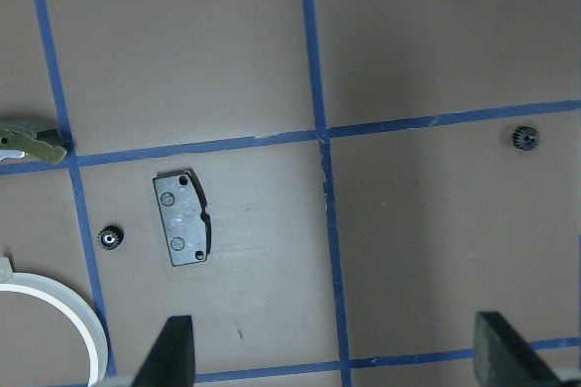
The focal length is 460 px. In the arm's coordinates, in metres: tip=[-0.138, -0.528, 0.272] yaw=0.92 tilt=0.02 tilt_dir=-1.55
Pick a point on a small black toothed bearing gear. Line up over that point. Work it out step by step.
Small black toothed bearing gear: pixel (110, 237)
Spot straight below the gripper: (314, 180)
Error right in the picture ≈ -0.199 m
Error up in the picture ≈ -0.052 m
Picture right, in the arm's axes = (cos(yaw), sin(yaw)) = (cos(0.92), sin(0.92)) = (0.606, 0.796)
Picture up, in the arm's axes = (-sin(yaw), cos(yaw)) = (-0.796, 0.606)
Move = error right × picture right + error up × picture up = -0.199 × (0.606, 0.796) + (-0.052) × (-0.796, 0.606) = (-0.079, -0.190) m
Goal = tip + move = (-0.138, -0.528) + (-0.079, -0.190) = (-0.217, -0.718) m
Distance to move = √((-0.079)² + (-0.190)²) = 0.206 m
Lined up already (within 0.02 m)? 0.206 ≥ 0.02, so no
